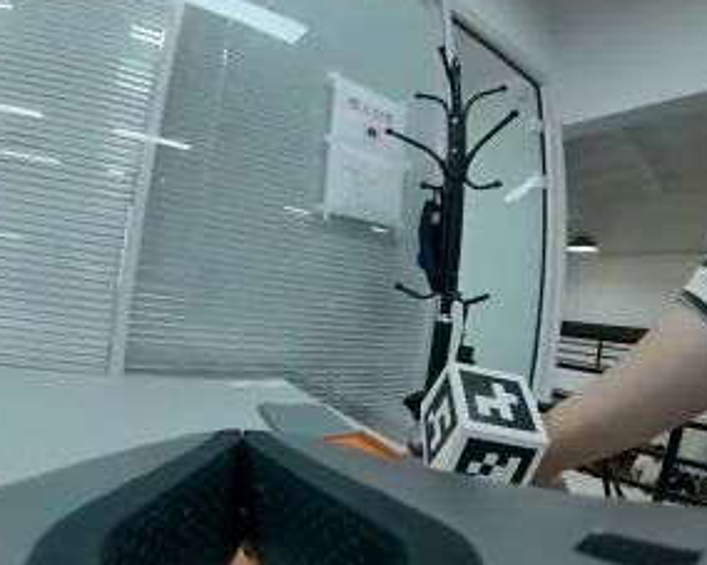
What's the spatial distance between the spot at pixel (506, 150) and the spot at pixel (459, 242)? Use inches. 44.1 in.
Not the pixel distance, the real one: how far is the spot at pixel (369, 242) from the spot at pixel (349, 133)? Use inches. 14.4 in.
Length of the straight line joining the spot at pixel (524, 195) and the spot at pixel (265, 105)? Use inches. 61.0 in.
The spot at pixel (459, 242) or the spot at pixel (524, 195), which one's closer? The spot at pixel (459, 242).
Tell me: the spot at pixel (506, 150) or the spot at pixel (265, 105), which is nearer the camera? The spot at pixel (265, 105).
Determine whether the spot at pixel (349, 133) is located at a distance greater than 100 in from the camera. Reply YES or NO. NO.
